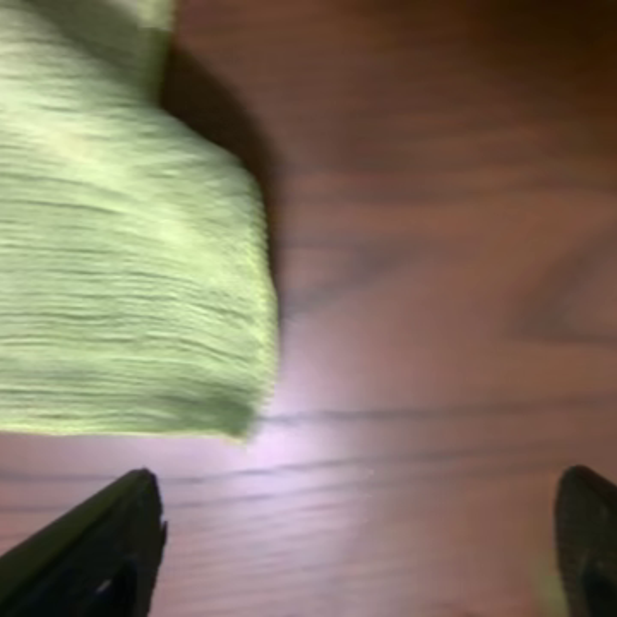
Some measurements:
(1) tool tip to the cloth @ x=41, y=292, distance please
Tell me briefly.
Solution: The cloth @ x=41, y=292 is located 0.139m from the end effector's fingertips.
